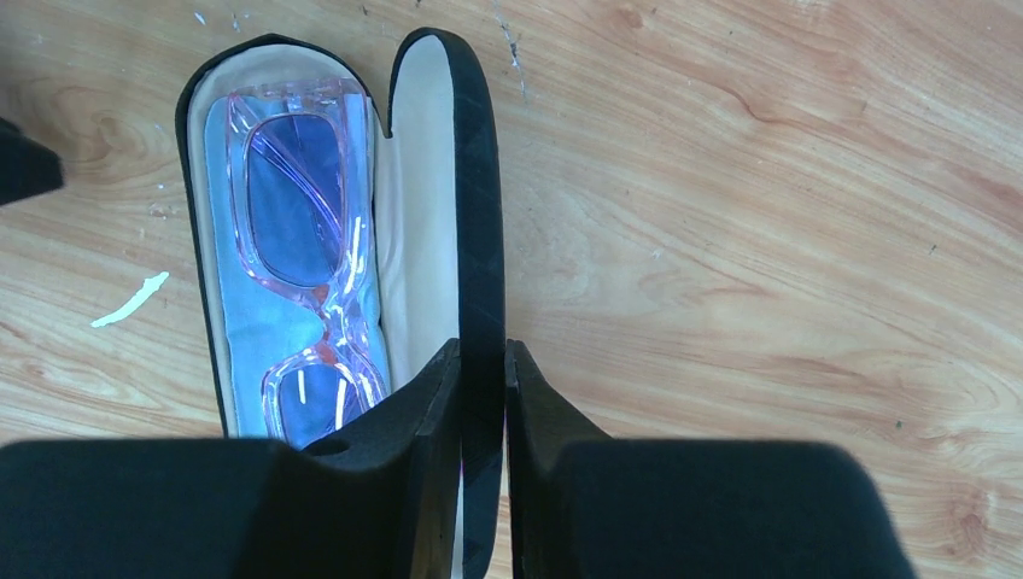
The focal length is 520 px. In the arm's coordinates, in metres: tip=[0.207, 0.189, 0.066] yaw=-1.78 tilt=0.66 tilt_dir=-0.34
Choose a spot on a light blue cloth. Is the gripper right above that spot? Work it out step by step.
Light blue cloth: at (272, 326)
Spot straight below the gripper: (477, 309)
Offset right in the image ≈ -0.066 m
Offset up in the image ≈ 0.003 m
Image right, in the arm's axes = (cos(yaw), sin(yaw)) = (cos(-1.78), sin(-1.78)) = (-0.208, -0.978)
Image up, in the arm's axes = (-sin(yaw), cos(yaw)) = (0.978, -0.208)
Move = offset right × image right + offset up × image up = -0.066 × (-0.208, -0.978) + 0.003 × (0.978, -0.208) = (0.017, 0.064) m
Goal = tip + move = (0.207, 0.189) + (0.017, 0.064) = (0.224, 0.253) m
Distance to move = √(0.017² + 0.064²) = 0.066 m
Lined up (within 0.02 m)? 0.066 ≥ 0.02, so no
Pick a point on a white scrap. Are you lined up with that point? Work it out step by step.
White scrap: at (155, 282)
Spot straight below the gripper: (477, 309)
Offset right in the image ≈ -0.115 m
Offset up in the image ≈ 0.012 m
Image right, in the arm's axes = (cos(yaw), sin(yaw)) = (cos(-1.78), sin(-1.78)) = (-0.208, -0.978)
Image up, in the arm's axes = (-sin(yaw), cos(yaw)) = (0.978, -0.208)
Move = offset right × image right + offset up × image up = -0.115 × (-0.208, -0.978) + 0.012 × (0.978, -0.208) = (0.036, 0.110) m
Goal = tip + move = (0.207, 0.189) + (0.036, 0.110) = (0.243, 0.299) m
Distance to move = √(0.036² + 0.110²) = 0.116 m
Lined up (within 0.02 m)? 0.116 ≥ 0.02, so no
